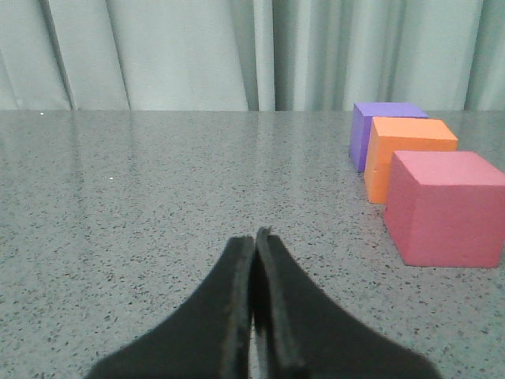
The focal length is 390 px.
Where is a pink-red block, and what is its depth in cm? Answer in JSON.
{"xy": [444, 215], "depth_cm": 23.7}
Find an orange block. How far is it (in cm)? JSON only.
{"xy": [393, 133], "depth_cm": 31.7}
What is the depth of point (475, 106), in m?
0.641
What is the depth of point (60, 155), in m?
0.453
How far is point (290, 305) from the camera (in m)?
0.077
